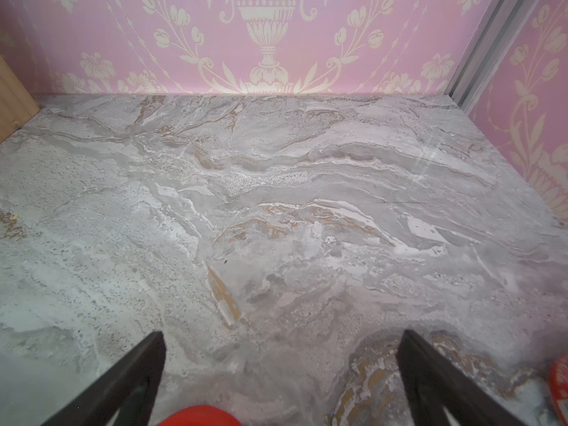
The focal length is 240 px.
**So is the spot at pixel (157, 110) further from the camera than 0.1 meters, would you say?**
Yes

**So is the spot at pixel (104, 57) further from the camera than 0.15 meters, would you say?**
Yes

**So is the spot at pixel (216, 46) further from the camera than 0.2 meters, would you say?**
Yes

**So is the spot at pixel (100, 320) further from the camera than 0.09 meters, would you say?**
Yes

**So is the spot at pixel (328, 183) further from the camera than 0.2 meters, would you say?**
Yes

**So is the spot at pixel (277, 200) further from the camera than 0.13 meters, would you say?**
Yes

